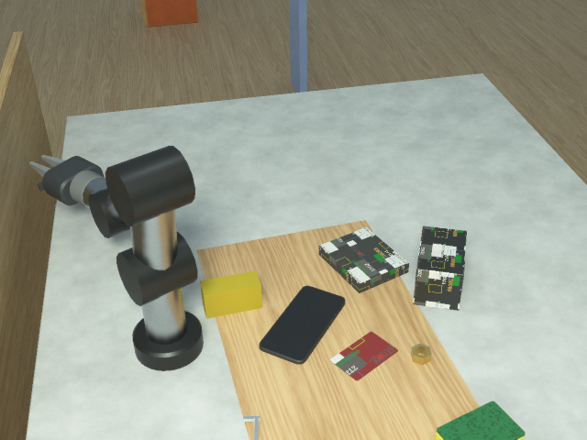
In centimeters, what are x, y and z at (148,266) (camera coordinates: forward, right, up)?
(96.5, -18.7, -6.0)

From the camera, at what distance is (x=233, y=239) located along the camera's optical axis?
1305 mm

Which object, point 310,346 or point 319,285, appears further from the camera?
point 319,285

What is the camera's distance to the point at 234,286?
3.705 ft

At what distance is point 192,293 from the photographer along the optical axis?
3.908 feet

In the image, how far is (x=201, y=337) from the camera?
107.5 centimetres

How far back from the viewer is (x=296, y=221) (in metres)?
1.346

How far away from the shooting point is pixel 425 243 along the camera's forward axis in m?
1.169

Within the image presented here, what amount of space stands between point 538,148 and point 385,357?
2.238ft

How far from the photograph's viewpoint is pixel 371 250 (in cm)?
123.8

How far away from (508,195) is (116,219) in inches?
28.16

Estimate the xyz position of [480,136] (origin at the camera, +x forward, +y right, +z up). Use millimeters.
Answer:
(1581, 388, 175)

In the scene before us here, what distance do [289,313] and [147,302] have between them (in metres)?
0.239

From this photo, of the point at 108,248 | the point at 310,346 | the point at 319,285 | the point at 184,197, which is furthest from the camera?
the point at 108,248

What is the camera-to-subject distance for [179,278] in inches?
38.92

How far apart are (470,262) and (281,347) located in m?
0.367

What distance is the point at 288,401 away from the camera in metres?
1.009

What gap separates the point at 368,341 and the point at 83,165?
57.2 cm

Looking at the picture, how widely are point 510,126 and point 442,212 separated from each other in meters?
0.364

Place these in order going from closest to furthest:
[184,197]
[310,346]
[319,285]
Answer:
[184,197] < [310,346] < [319,285]

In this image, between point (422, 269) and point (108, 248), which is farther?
point (108, 248)

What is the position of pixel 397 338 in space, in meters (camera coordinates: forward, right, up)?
(1.102, 0.151, -0.173)
